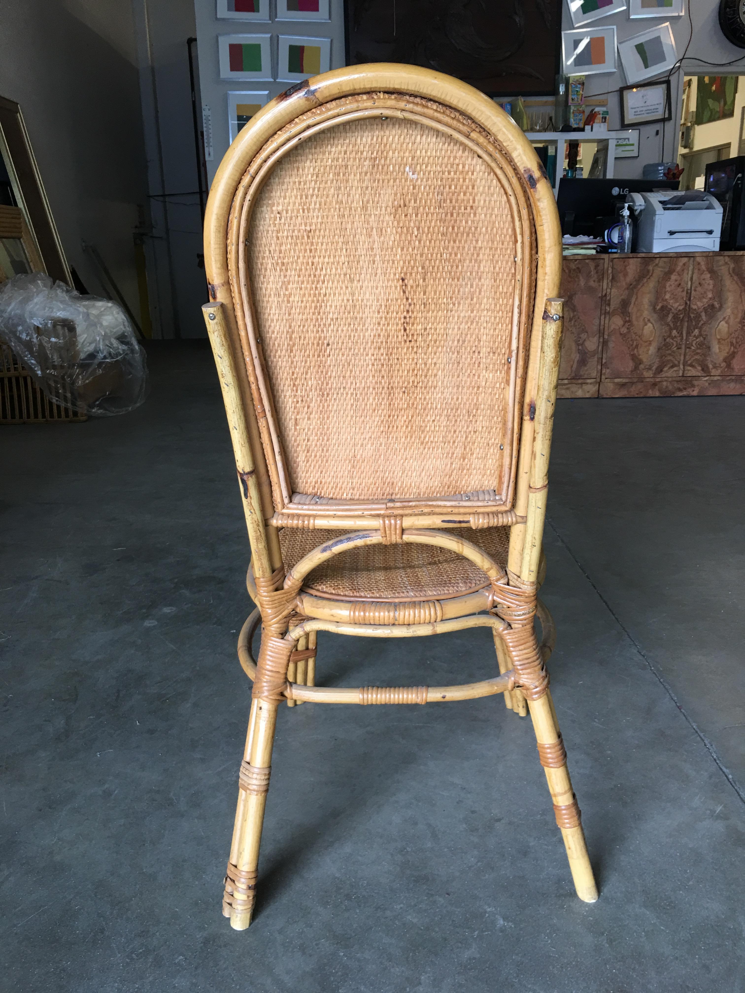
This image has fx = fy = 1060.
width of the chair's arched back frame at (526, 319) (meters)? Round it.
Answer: approx. 0.4 m
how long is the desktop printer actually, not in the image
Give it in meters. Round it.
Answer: approx. 0.4 m
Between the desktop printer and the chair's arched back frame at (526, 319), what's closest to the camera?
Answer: the chair's arched back frame
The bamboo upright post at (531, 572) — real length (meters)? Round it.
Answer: approx. 0.8 m
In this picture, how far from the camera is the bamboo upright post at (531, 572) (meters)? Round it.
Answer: approx. 1.4 m
